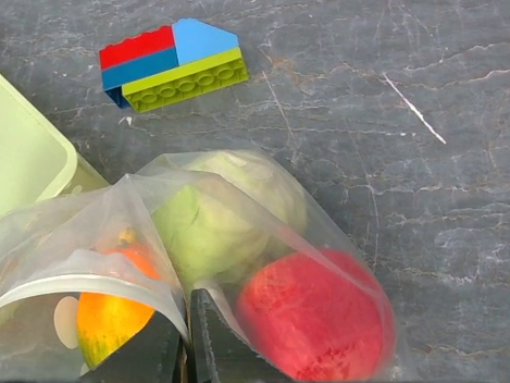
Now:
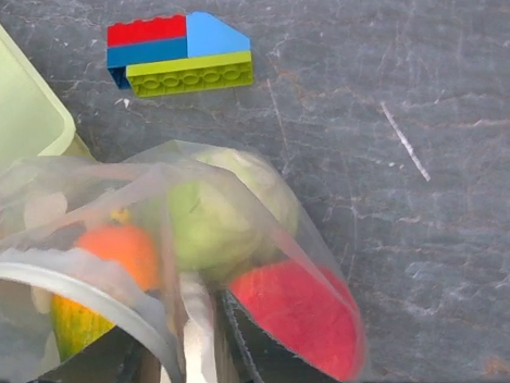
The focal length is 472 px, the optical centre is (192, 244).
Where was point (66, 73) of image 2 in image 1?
[69, 103]
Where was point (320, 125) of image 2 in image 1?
[323, 107]
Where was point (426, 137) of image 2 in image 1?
[436, 99]
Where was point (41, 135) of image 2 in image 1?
[49, 168]
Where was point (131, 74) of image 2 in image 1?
[127, 92]
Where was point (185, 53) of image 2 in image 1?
[176, 62]
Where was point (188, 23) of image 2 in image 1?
[175, 32]
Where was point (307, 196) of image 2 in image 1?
[319, 182]
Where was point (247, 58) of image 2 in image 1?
[237, 55]
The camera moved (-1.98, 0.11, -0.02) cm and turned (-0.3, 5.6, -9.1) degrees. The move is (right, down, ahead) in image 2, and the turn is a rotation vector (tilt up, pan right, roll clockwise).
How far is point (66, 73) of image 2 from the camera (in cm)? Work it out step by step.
Match in image 1: (69, 103)
Lens distortion: small
Corrected for the turn = (69, 103) rotated by (0.3, -5.6, 9.1) degrees = (43, 74)
Parallax in x = 43 - 66 = -23 px
Pixels from centre = 43 - 192 = -149 px
Depth = (focal length × move right - pixels from centre × move ahead) / parallax = (472 × (-1.98) - (-149) × (-0.02)) / (-23) = (-934.56 - 2.98) / (-23) = -937.54 / (-23) = 40.8 cm
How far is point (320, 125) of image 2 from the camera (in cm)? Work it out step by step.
Match in image 1: (323, 107)
Lens distortion: small
Corrected for the turn = (323, 107) rotated by (0.3, -5.6, 9.1) degrees = (294, 126)
Parallax in x = 294 - 320 = -26 px
Pixels from centre = 294 - 192 = 102 px
Depth = (focal length × move right - pixels from centre × move ahead) / parallax = (472 × (-1.98) - 102 × (-0.02)) / (-26) = (-934.56 - (-2.04)) / (-26) = -932.52 / (-26) = 35.9 cm
